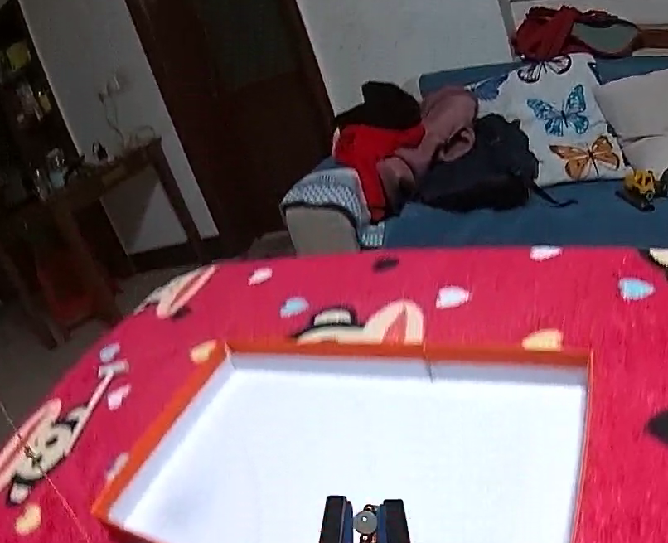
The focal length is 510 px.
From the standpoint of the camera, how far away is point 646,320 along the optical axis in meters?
0.337

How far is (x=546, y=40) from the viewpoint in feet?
5.347

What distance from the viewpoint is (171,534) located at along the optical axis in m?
0.293

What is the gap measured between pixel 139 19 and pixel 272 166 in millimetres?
1078

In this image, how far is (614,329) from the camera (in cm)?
34.0

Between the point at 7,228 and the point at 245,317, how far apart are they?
2454mm

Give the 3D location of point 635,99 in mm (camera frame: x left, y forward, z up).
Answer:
(-969, 1418, 622)

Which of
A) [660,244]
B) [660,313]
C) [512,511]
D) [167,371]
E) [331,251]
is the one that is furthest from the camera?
[331,251]

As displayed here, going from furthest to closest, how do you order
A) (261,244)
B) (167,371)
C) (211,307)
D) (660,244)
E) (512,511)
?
(261,244)
(660,244)
(211,307)
(167,371)
(512,511)

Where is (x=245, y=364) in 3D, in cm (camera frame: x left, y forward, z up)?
(7.6, 42.9, -7.8)

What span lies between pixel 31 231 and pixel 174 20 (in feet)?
4.174

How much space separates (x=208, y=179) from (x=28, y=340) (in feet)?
5.656

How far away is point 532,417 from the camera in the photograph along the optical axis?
29.1 cm

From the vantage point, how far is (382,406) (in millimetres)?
342

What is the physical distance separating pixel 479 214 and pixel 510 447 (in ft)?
3.993

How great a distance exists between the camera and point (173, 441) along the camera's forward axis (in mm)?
369

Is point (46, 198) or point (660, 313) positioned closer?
point (660, 313)

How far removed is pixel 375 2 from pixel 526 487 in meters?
2.041

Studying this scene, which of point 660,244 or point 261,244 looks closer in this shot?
point 660,244

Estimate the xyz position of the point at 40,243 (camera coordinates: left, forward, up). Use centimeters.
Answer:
(163.0, 251.5, 23.0)

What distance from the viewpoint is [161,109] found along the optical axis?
2.499 metres

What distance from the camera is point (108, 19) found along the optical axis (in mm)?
2306

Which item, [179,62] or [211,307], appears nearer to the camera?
[211,307]
